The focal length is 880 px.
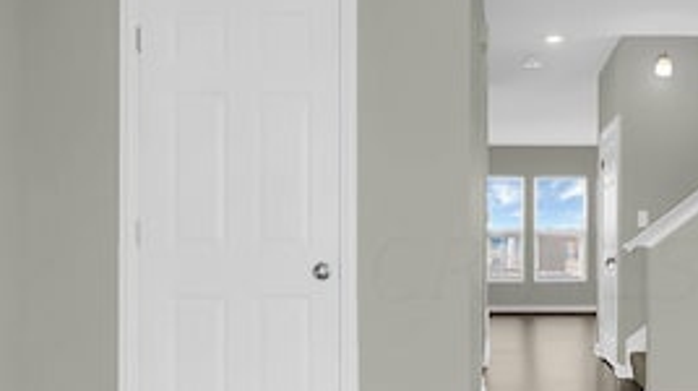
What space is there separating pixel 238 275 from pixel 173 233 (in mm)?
291

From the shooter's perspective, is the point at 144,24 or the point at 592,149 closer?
the point at 144,24

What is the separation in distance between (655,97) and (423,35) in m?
4.09

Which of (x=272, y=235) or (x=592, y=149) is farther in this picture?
(x=592, y=149)

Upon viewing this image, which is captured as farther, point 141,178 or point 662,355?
point 662,355

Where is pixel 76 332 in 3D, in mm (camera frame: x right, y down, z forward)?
(-1001, 526, 3599)

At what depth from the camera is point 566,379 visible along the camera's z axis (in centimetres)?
679

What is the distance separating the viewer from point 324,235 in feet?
11.4

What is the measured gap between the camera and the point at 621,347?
6.96 meters

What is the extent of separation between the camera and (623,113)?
6.99 m

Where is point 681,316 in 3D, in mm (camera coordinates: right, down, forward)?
(2100, 763, 5325)

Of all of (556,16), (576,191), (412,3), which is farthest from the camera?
(576,191)

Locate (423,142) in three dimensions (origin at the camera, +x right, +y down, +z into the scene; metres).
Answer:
(0.29, -0.20, 3.43)

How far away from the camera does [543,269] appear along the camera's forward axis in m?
14.0

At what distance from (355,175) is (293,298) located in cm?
53

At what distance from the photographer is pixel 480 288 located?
503 centimetres

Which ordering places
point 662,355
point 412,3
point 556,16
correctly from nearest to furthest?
point 412,3 → point 662,355 → point 556,16

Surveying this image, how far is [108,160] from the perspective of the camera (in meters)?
3.63

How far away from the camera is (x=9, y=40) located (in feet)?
11.8

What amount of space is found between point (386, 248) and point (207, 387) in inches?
34.2

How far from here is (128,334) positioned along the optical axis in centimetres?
356

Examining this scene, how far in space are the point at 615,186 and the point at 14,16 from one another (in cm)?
503

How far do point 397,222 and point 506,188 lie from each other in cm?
1100
